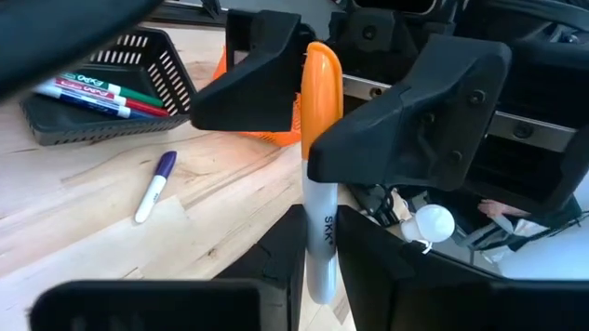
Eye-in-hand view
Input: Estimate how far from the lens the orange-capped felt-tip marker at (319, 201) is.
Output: 9.6 centimetres.
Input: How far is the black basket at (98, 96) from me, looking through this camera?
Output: 29.7 centimetres.
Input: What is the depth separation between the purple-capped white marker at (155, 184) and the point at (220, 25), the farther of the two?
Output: 20.7 centimetres.
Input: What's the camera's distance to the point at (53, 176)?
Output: 25.2 centimetres.
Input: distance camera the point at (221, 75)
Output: 11.7 centimetres.
